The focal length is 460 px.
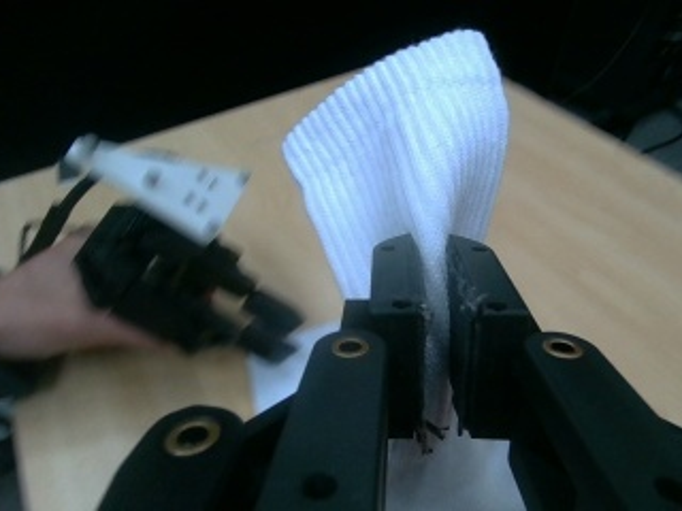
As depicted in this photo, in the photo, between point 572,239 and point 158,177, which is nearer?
point 158,177

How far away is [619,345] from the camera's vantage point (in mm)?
323

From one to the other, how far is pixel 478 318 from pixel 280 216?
1.238 feet

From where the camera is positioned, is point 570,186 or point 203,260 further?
point 570,186

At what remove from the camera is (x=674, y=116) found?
5.370ft

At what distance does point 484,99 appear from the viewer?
0.372 feet

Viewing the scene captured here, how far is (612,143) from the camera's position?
494mm

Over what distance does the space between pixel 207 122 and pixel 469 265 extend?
528 millimetres

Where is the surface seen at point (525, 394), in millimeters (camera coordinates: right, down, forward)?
(29, 22, 69)

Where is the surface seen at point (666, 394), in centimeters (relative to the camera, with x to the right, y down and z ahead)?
(22.2, 9.6, 29.5)

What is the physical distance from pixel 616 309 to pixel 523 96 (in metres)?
0.335

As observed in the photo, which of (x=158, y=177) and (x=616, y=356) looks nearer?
(x=158, y=177)

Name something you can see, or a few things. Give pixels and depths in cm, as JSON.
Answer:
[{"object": "pinched ribbed cuff", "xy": [412, 160], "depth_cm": 10.2}]

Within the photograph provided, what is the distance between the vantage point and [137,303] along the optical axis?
0.265 m

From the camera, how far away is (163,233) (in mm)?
275

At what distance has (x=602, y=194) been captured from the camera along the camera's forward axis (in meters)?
0.437

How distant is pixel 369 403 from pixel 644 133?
1913 mm

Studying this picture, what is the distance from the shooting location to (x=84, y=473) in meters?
0.292
